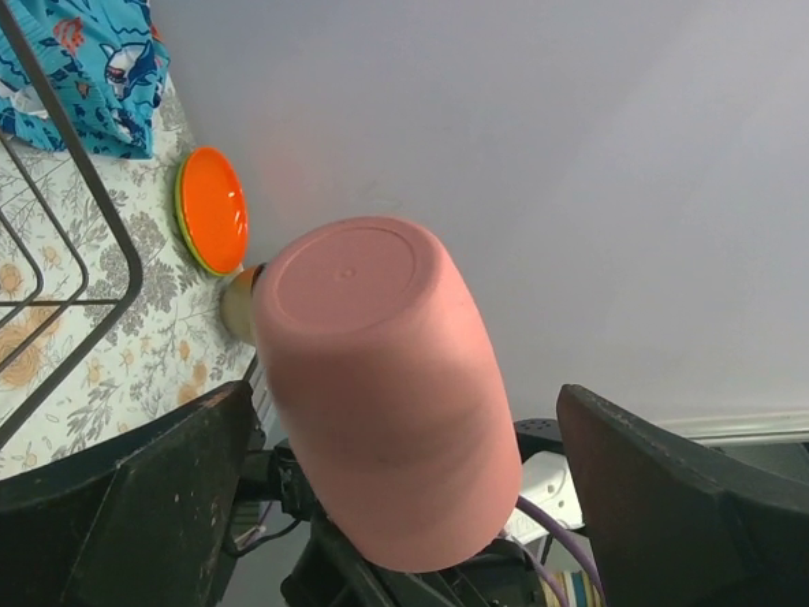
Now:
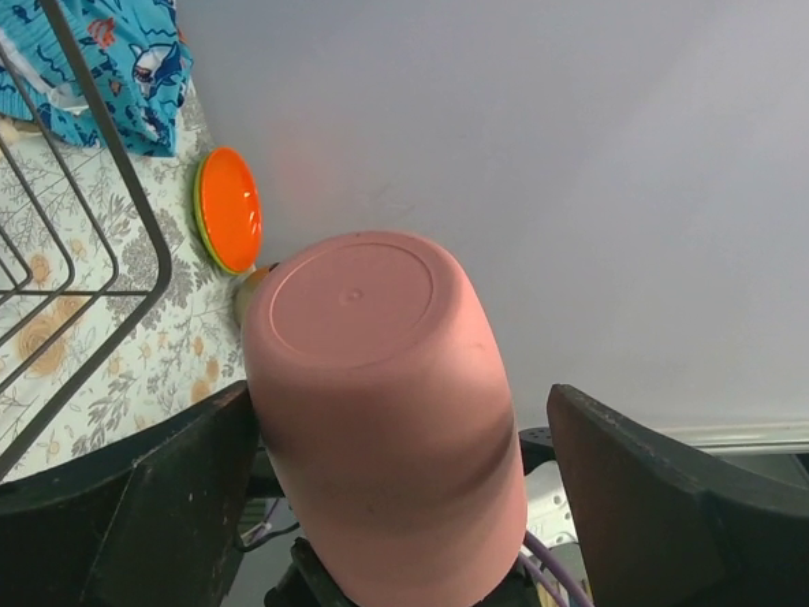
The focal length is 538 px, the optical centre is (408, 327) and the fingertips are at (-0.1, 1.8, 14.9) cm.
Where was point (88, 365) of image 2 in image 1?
[60, 369]
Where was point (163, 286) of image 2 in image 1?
[135, 291]
